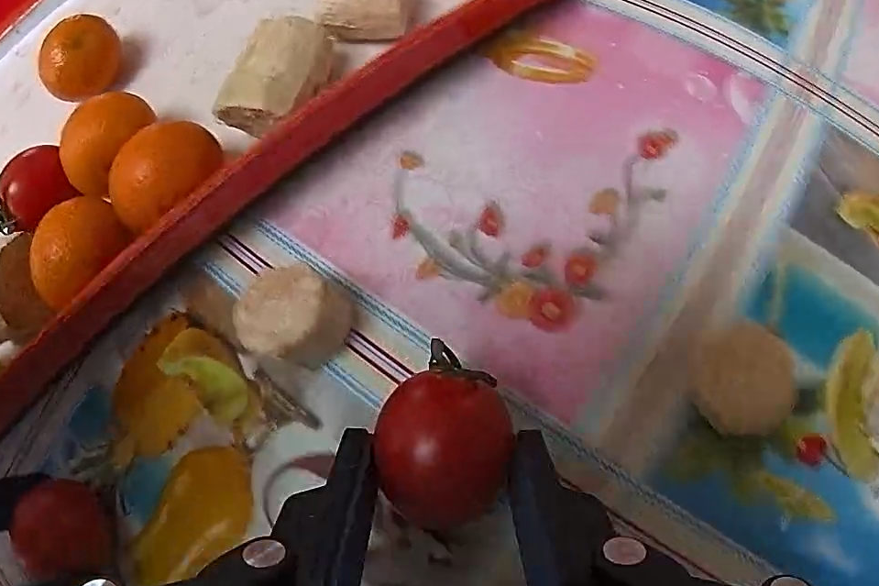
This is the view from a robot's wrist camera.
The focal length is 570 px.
> Sorting by position in the frame with the highest in the image listed first, which of the pale banana chunk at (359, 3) or the red tomato at (441, 437) comes first?
the pale banana chunk
> Suppose a sound pulse were emitted from the camera. Which would it hit later, the pale banana chunk or the red tomato at (441, 437)?
the pale banana chunk
> Were both items moved onto the same ray from the camera without changing their distances, which would be the occluded one, the red tomato at (441, 437) or the pale banana chunk?
the pale banana chunk
